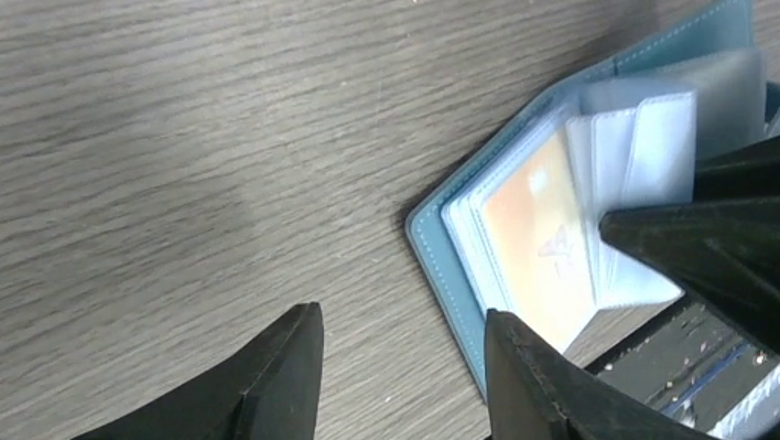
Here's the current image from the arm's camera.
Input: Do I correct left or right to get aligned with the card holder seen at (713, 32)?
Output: Right.
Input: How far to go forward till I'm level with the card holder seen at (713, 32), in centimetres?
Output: Approximately 12.9 centimetres.
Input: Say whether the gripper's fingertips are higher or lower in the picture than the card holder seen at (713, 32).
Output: Lower.
